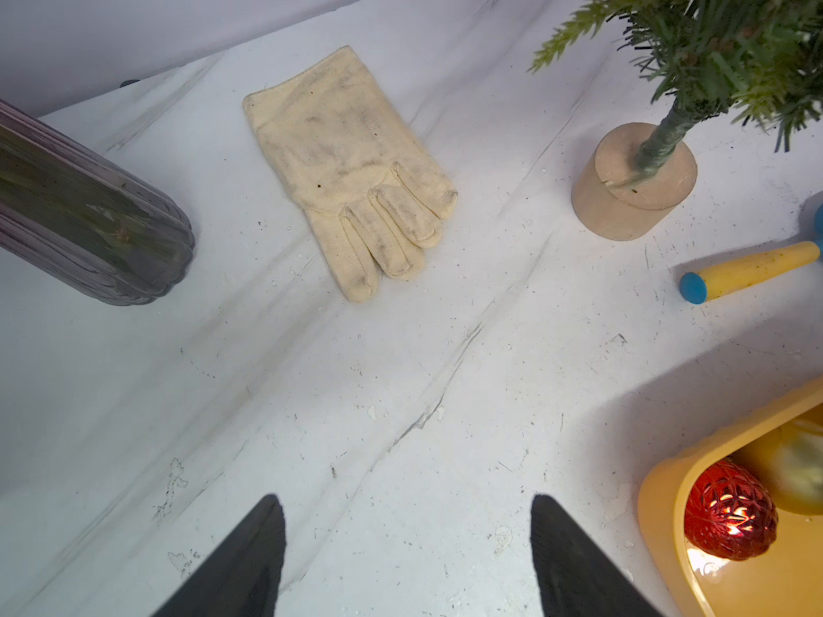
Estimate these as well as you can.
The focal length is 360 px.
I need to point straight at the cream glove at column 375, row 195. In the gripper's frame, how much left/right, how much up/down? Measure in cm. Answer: 3.4 cm left and 2.9 cm up
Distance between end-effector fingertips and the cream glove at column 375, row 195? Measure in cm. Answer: 28.8 cm
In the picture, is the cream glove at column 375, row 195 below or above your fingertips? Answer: above
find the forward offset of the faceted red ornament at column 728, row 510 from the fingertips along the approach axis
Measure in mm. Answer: 82 mm
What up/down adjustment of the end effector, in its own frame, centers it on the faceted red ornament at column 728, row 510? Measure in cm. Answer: 11.4 cm down
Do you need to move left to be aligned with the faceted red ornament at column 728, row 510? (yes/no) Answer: no
